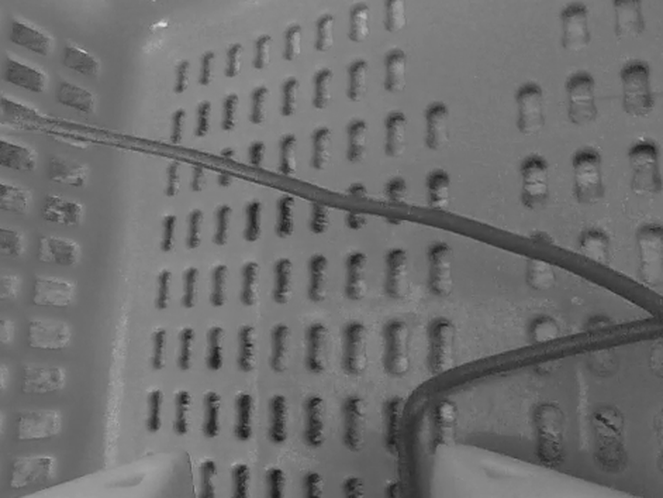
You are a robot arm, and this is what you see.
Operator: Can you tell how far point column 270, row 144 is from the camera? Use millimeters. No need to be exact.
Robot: 132 millimeters.
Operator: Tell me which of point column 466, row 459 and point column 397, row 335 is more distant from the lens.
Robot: Point column 397, row 335.
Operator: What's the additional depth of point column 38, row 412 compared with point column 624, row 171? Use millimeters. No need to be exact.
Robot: 37 millimeters.
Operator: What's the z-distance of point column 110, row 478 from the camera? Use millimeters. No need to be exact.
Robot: 78 millimeters.
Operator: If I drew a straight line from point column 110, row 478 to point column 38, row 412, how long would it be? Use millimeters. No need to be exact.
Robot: 70 millimeters.
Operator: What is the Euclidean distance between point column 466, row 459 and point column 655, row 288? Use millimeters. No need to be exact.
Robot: 42 millimeters.
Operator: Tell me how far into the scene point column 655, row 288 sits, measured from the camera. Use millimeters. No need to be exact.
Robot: 92 millimeters.
